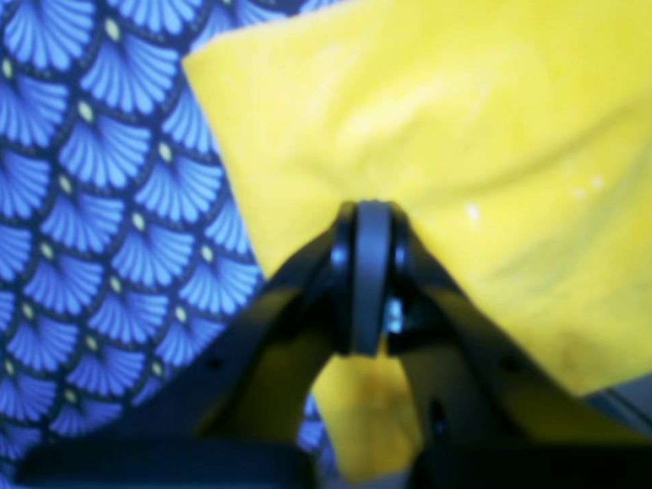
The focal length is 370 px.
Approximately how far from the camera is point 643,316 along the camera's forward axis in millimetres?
129

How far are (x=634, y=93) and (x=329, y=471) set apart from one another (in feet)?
0.628

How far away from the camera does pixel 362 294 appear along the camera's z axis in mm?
95

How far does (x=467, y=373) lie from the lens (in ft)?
0.210

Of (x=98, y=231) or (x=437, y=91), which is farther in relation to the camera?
(x=98, y=231)

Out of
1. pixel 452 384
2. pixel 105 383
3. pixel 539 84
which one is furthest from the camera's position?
pixel 105 383

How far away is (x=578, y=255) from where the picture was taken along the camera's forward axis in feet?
0.408

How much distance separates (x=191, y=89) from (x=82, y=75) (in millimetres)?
36

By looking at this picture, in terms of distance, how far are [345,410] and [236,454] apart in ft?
0.370

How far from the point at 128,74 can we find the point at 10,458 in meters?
0.179

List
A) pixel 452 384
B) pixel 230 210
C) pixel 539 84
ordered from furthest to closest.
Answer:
pixel 230 210 → pixel 539 84 → pixel 452 384

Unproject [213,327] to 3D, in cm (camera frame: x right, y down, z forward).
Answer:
(-4.5, 3.3, 15.4)

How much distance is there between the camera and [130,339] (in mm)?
157

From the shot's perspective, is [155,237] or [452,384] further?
[155,237]

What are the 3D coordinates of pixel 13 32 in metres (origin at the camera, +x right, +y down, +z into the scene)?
(-0.100, -0.068, 0.128)

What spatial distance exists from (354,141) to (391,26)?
36 millimetres

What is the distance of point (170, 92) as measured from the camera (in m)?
0.130

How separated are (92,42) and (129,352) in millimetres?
114

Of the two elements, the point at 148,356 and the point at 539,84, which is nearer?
the point at 539,84

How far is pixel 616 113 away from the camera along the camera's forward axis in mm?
111

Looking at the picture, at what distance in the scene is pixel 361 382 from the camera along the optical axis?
145 mm

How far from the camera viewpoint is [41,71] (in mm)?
131

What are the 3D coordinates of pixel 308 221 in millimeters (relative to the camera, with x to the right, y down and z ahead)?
(-6, -8, 133)
